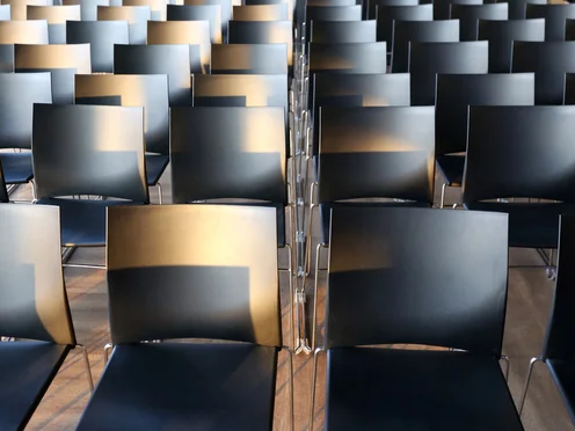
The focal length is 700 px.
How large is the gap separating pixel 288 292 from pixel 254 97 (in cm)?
104

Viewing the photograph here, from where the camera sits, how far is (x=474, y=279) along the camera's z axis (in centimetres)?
207

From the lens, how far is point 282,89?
3657 mm

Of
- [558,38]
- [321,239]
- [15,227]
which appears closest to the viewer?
[15,227]

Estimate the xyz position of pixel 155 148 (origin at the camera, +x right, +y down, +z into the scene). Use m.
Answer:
(-0.72, -0.36, 3.82)

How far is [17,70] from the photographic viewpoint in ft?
14.0

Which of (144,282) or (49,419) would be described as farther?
(49,419)

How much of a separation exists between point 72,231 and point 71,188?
28cm

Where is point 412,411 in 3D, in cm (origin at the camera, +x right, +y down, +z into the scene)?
(33, 52, 187)

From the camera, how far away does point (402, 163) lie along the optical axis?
3.08 metres

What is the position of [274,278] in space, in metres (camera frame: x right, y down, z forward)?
(-0.04, 0.19, 2.08)

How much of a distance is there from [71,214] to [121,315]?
1.13 m

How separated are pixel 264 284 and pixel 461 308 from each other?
23.0 inches

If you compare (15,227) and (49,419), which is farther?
(49,419)

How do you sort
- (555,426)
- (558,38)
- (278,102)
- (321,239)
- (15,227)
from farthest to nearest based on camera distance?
(558,38) > (278,102) > (321,239) > (555,426) > (15,227)

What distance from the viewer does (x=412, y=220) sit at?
208cm

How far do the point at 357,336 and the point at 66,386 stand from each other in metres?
1.22

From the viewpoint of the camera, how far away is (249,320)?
6.92 feet

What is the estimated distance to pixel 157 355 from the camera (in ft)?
6.90

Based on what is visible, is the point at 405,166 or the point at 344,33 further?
the point at 344,33

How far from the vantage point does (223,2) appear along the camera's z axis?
6.27 m

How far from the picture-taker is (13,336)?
2.12 metres

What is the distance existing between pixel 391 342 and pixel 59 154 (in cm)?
179
